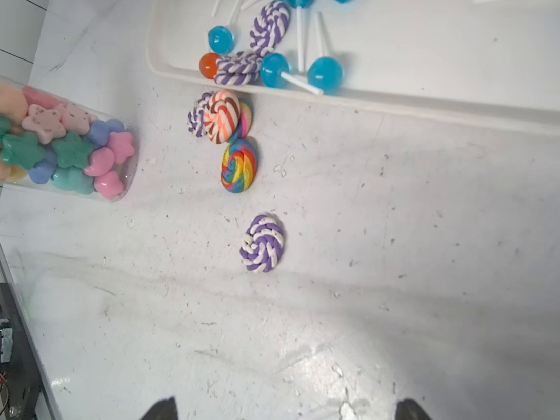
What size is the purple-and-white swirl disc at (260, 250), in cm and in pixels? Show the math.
Physical size ≈ 2.6 cm
Edge pixels: (254, 271), (272, 217)
Size in the image = sqrt((272 - 254)^2 + (271 - 217)^2) = 57 px
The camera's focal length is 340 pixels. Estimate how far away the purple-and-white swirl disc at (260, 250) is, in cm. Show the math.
Depth = focal length * physical size / size in the image = 340 * 2.6 / 57 = 15.5 cm
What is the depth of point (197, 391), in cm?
19.0
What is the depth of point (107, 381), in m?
0.255
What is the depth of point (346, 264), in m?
0.142
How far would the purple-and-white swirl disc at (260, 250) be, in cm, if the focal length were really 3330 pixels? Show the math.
Depth = focal length * physical size / size in the image = 3330 * 2.6 / 57 = 151.9 cm
